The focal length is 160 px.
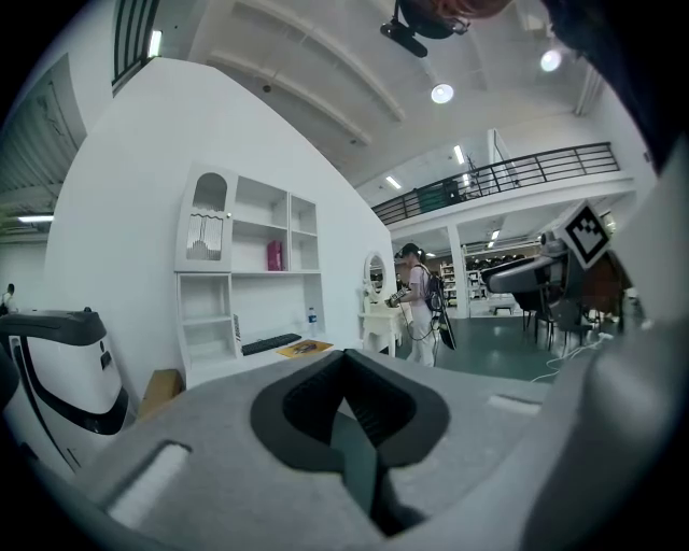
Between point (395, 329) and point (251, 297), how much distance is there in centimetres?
150.9

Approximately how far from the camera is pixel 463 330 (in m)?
2.978

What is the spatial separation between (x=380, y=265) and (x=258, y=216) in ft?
6.055

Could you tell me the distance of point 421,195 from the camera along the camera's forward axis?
13.615 ft

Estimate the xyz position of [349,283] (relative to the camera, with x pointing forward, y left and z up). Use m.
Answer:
(1.939, -0.052, -0.117)

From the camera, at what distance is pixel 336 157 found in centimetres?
461.0

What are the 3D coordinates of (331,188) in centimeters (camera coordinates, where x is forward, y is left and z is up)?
(187.7, 17.3, 105.8)

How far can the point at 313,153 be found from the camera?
1723 millimetres

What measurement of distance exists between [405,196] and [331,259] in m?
4.029

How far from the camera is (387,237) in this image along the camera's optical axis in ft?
9.322

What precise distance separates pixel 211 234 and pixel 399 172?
17.827 ft

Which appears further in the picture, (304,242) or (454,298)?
(454,298)

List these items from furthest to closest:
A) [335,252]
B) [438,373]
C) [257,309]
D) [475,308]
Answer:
1. [475,308]
2. [335,252]
3. [257,309]
4. [438,373]

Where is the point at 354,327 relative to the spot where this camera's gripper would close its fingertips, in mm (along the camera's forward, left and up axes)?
(1820, -112, -609)

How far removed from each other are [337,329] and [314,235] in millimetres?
1028

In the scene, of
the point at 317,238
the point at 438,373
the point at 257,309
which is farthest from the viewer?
the point at 317,238

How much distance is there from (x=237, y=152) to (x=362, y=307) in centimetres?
214.5

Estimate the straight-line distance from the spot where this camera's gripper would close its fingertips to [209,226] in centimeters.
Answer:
100.5

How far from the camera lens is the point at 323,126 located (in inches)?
135.75

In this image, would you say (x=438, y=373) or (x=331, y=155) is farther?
(x=331, y=155)

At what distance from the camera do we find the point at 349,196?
2.136 m

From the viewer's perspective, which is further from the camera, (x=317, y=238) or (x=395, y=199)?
(x=395, y=199)

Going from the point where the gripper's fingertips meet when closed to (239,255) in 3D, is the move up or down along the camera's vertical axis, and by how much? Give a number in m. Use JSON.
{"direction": "up", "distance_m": 0.186}

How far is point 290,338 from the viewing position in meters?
1.130

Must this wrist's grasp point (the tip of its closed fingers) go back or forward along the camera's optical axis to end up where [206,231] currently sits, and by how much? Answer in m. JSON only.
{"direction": "forward", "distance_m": 0.589}

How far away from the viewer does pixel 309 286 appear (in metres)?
1.432

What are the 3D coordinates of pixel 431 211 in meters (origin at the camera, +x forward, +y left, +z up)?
(3.883, -2.298, 1.669)
